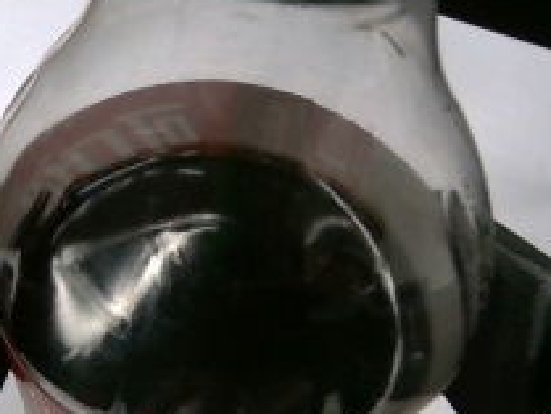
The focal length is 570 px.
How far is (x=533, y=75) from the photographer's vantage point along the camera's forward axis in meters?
0.430

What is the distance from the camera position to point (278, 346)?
66 mm

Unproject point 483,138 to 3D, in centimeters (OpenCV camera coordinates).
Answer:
(12.2, -4.1, 37.6)

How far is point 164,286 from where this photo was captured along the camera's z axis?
0.208 feet

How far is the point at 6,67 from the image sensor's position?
0.344 meters

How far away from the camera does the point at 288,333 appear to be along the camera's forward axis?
6.6 cm

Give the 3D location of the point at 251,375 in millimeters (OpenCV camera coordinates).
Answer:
(-3, 19, 65)

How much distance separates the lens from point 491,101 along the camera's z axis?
40.2 cm

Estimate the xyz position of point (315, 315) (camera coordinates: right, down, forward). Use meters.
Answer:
(0.004, 0.012, 0.066)

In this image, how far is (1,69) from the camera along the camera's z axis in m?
0.341

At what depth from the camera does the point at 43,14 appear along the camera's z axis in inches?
15.25

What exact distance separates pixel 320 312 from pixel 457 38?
0.426 meters

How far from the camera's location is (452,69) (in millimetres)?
422
